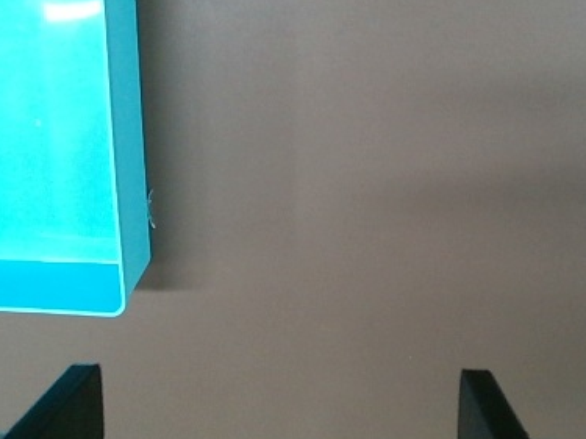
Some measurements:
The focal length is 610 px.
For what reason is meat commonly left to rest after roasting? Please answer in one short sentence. Resting helps the meat retain its juices when it is carved.
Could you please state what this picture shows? The picture shows part of a bright blue, open container on a plain greyish-brown surface, with two dark gripper fingers at the bottom edge.
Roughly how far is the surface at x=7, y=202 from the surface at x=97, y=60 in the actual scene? 18.8 cm
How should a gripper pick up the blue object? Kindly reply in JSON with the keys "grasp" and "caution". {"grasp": "Close the fingers on either side of one of its thin upright walls.", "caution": "Use moderate force so that the wall does not bend, and keep the object level while lifting."}
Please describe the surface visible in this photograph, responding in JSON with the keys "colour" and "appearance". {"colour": "greyish brown", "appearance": "plain and mostly smooth, with soft shadows"}
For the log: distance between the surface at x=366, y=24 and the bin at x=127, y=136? 24.9 cm
